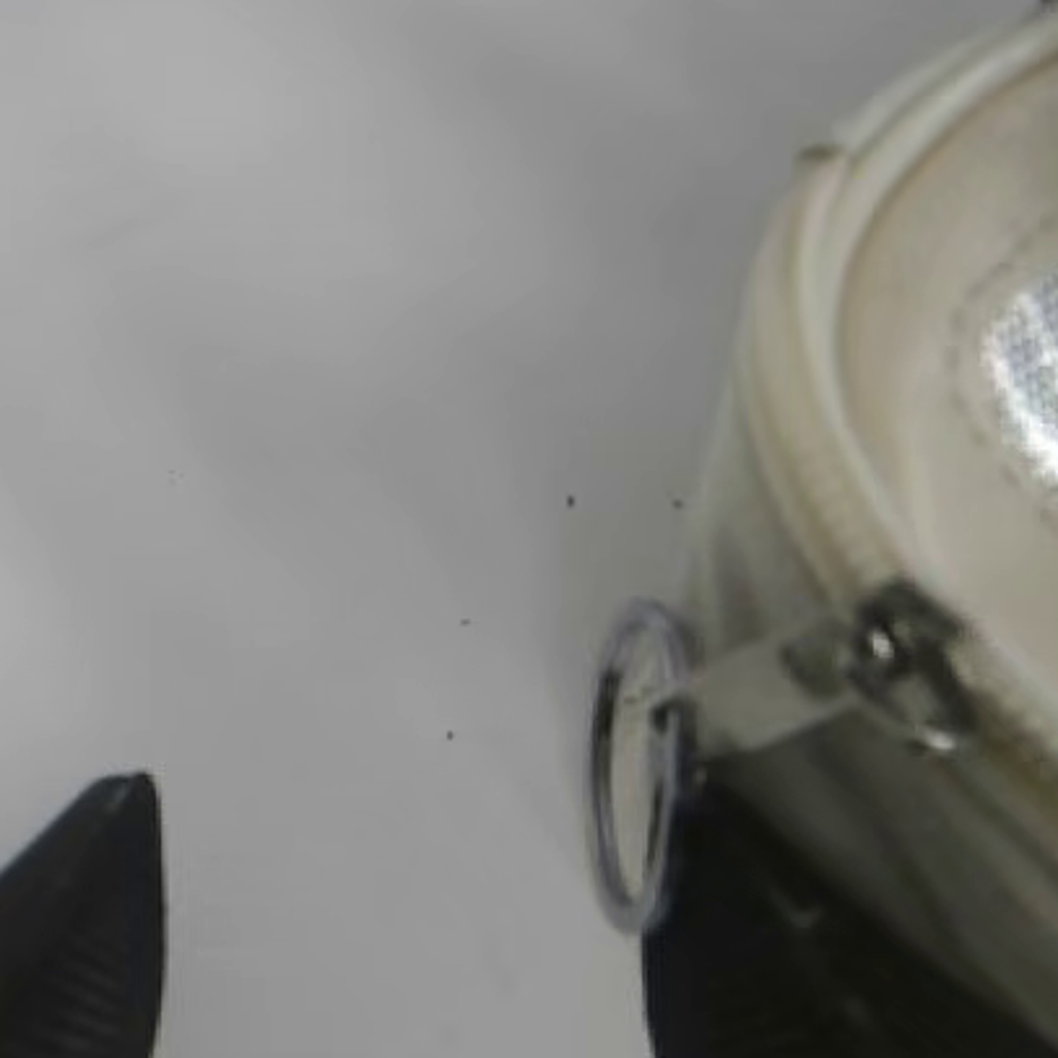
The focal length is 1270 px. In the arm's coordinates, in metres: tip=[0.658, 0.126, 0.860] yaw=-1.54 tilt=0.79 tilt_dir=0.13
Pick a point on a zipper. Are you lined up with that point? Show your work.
Zipper: pixel (1028, 778)
Going straight down, the gripper lands at: (457, 978)
Offset right in the picture ≈ 0.044 m
Offset up in the picture ≈ 0.002 m
Picture right, in the arm's axes = (cos(yaw), sin(yaw)) = (cos(-1.54), sin(-1.54)) = (0.031, -1.000)
Picture up, in the arm's axes = (-sin(yaw), cos(yaw)) = (1.000, 0.031)
Move = offset right × picture right + offset up × picture up = 0.044 × (0.031, -1.000) + 0.002 × (1.000, 0.031) = (0.003, -0.044) m
Target = tip + move = (0.658, 0.126) + (0.003, -0.044) = (0.661, 0.082) m
Length of the move = √(0.003² + (-0.044)²) = 0.044 m
Lined up (within 0.02 m)? 0.044 ≥ 0.02, so no
